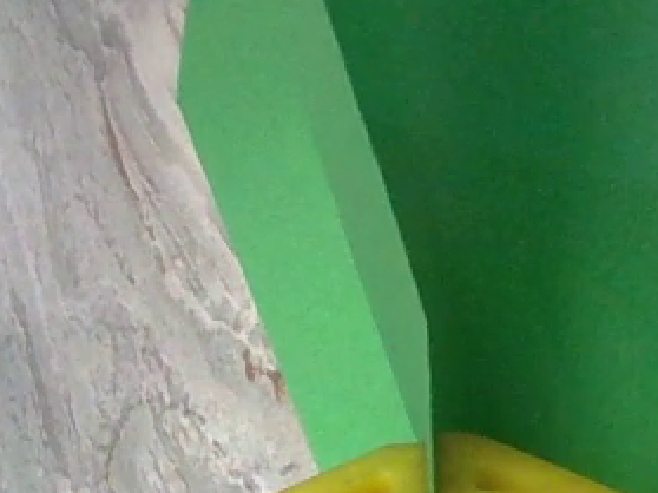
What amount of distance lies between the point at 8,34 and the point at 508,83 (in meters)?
0.169

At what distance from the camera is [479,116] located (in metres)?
0.086

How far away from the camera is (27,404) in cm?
20.8

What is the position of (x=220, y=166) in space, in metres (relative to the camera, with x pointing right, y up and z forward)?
(-0.016, 0.012, 0.142)

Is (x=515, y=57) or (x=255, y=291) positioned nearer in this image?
(x=515, y=57)

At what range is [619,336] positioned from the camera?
82mm

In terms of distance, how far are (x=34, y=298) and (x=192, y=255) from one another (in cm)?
6.8

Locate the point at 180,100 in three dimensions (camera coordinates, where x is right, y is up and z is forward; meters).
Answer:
(-0.024, 0.024, 0.152)

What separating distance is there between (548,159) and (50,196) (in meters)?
0.139

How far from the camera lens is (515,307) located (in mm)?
86

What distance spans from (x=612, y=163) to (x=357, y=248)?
0.128 feet

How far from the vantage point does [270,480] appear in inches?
5.33

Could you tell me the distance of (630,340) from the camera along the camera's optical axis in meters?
0.081

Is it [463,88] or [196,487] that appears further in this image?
[196,487]

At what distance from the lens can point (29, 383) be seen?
207 mm

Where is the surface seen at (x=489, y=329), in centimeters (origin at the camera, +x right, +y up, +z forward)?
(1.5, -0.8, 8.8)

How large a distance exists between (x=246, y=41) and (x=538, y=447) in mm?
74

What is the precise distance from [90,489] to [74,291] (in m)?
0.037

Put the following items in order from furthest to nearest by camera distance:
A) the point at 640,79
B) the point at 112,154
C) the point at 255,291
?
the point at 112,154
the point at 255,291
the point at 640,79

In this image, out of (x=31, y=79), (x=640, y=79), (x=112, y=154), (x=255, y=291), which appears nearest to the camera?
(x=640, y=79)

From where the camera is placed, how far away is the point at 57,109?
0.197m

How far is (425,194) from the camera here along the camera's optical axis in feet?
0.294
